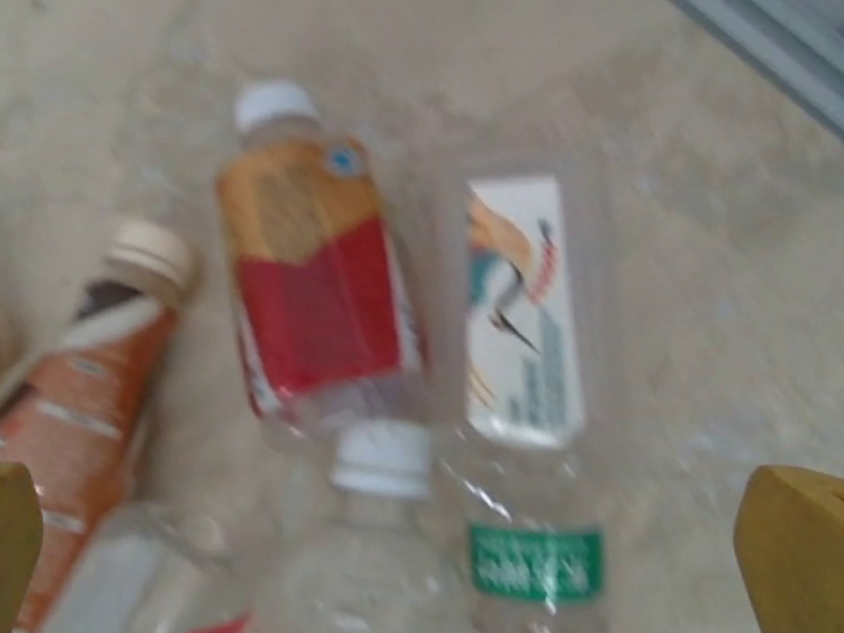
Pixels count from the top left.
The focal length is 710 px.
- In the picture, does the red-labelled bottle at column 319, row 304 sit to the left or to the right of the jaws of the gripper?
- left
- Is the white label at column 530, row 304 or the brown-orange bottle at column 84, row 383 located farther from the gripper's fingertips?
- the brown-orange bottle
